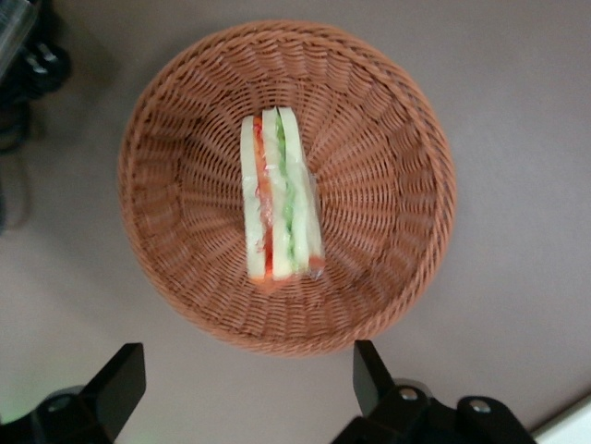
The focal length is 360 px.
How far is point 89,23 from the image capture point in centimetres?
33.7

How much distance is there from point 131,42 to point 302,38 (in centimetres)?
17.8

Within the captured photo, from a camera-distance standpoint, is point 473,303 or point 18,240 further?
point 18,240

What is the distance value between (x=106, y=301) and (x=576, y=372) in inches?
20.85

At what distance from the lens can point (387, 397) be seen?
0.106 m

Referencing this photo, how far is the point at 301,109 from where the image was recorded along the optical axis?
0.322 metres

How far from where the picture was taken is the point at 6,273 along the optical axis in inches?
17.07

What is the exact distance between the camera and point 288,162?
10.97 inches

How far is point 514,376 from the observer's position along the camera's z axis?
38.7 cm

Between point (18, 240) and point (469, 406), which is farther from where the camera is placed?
point (18, 240)

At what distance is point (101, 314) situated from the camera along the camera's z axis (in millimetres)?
434

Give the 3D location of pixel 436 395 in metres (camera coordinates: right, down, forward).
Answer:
(0.158, 0.192, 0.406)

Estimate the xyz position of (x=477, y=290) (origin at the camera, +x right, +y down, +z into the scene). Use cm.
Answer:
(18.4, 6.6, 36.5)

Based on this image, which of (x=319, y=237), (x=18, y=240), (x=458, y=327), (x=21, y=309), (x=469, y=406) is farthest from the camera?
(x=21, y=309)

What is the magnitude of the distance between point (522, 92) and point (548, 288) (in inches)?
7.52

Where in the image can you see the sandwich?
(276, 200)

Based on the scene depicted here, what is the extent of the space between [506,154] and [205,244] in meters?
0.301

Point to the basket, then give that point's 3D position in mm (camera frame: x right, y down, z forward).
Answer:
[388, 120], at (76, -89, 299)

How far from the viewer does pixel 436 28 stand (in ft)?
0.993
